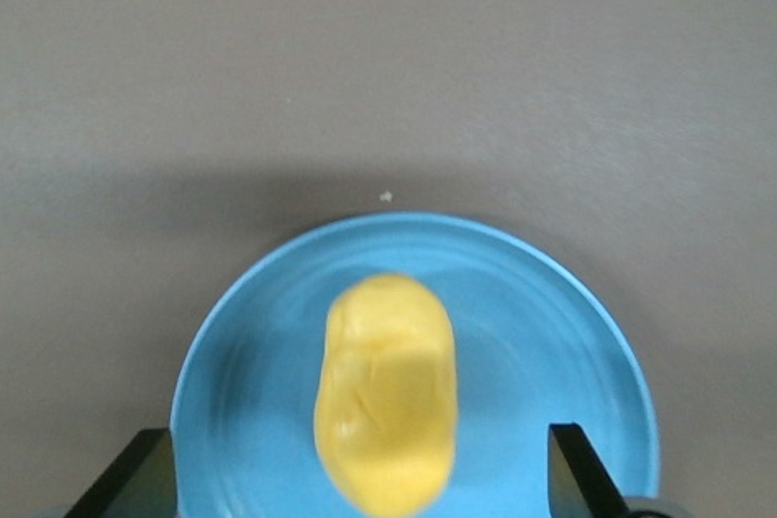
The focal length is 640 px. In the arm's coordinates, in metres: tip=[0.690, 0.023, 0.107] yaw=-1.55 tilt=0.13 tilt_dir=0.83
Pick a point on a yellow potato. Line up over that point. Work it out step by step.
Yellow potato: pixel (387, 399)
Spot straight below the gripper: (387, 372)
Gap right in the picture ≈ 0.000 m
Gap up in the picture ≈ -0.010 m
Picture right, in the arm's axes = (cos(yaw), sin(yaw)) = (cos(-1.55), sin(-1.55)) = (0.021, -1.000)
Picture up, in the arm's axes = (-sin(yaw), cos(yaw)) = (1.000, 0.021)
Move = gap right * picture right + gap up * picture up = 0.000 * (0.021, -1.000) + (-0.010) * (1.000, 0.021) = (-0.010, 0.000) m
Goal = tip + move = (0.690, 0.023) + (-0.010, 0.000) = (0.680, 0.023) m
Length of the move = sqrt((-0.010)^2 + 0.000^2) = 0.010 m
Already lined up (within 0.02 m)? 0.010 < 0.02, so yes
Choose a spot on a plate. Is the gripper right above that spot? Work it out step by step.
Plate: pixel (543, 354)
Spot straight below the gripper: (387, 372)
Gap right in the picture ≈ 0.060 m
Gap up in the picture ≈ -0.005 m, ignoring height (the point only appears above the landing spot because of the viewpoint)
Picture right, in the arm's axes = (cos(yaw), sin(yaw)) = (cos(-1.55), sin(-1.55)) = (0.021, -1.000)
Picture up, in the arm's axes = (-sin(yaw), cos(yaw)) = (1.000, 0.021)
Move = gap right * picture right + gap up * picture up = 0.060 * (0.021, -1.000) + (-0.005) * (1.000, 0.021) = (-0.004, -0.060) m
Goal = tip + move = (0.690, 0.023) + (-0.004, -0.060) = (0.686, -0.037) m
Length of the move = sqrt((-0.004)^2 + (-0.060)^2) = 0.060 m
Lined up (within 0.02 m)? 0.060 >= 0.02, so no
